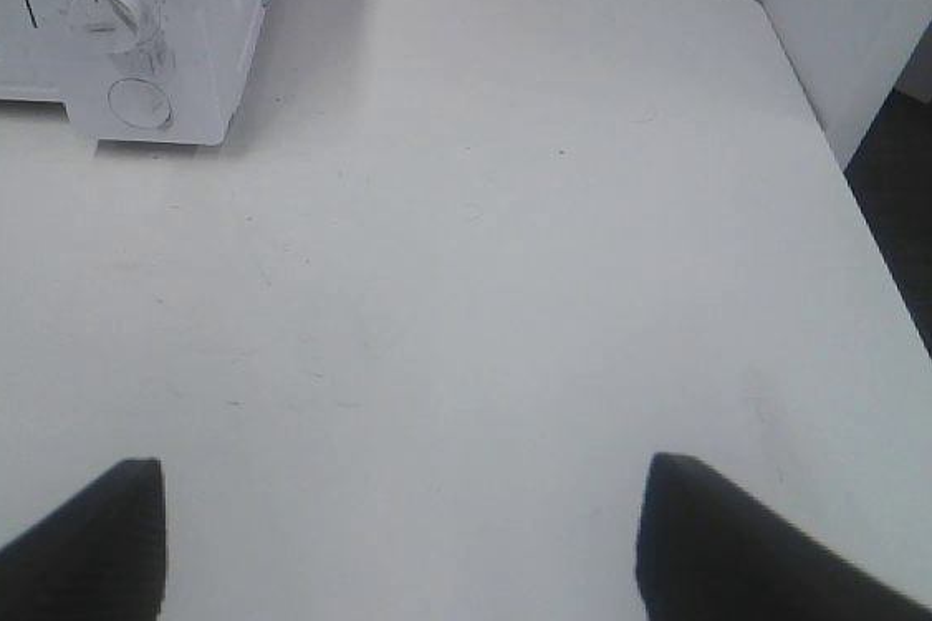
With respect to the gripper tips, the lateral displacement of the larger white power knob @ [111, 19] is 145 millimetres to the left.
The larger white power knob @ [111, 19] has a depth from the camera of 434 millimetres.
Measured in the wrist cam image, the larger white power knob @ [111, 19]'s vertical distance from the end effector's aim line is 55 millimetres up.
